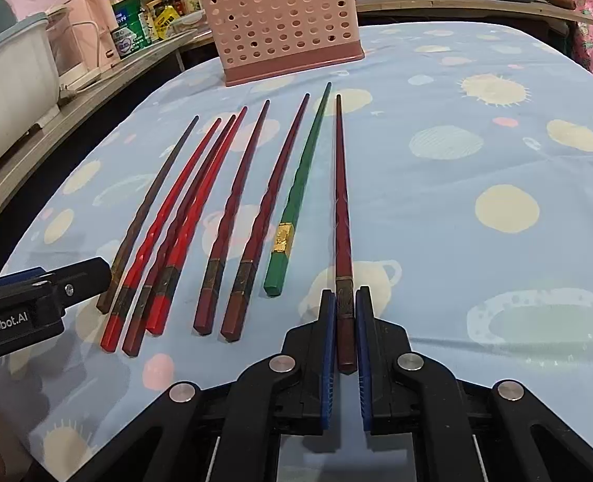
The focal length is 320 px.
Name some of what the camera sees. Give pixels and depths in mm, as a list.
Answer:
- green chopstick (299,189): 187 mm
- dark red chopstick (343,215): 163 mm
- pale blue tablecloth (528,163): 152 mm

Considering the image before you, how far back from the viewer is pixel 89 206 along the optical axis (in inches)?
10.41

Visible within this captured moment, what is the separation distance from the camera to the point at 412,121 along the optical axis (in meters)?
0.213

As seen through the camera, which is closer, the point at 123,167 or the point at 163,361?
the point at 163,361

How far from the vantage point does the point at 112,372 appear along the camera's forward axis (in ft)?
0.444

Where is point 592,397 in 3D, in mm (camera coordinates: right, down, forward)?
(100, 59, 67)

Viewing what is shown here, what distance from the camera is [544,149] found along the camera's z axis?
0.513ft

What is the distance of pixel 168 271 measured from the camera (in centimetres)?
16.7

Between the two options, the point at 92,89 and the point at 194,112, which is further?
the point at 92,89

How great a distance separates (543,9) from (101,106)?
0.957m

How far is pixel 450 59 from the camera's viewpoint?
0.947 feet

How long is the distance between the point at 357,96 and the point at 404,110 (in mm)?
56

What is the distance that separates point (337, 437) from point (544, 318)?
0.089 meters

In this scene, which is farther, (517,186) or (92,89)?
(92,89)

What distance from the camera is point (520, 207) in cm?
13.4

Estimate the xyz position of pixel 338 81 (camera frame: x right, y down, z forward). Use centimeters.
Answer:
(3.9, -16.2, 29.9)

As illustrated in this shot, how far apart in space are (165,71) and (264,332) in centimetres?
73.6

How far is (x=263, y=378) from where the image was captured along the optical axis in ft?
0.233
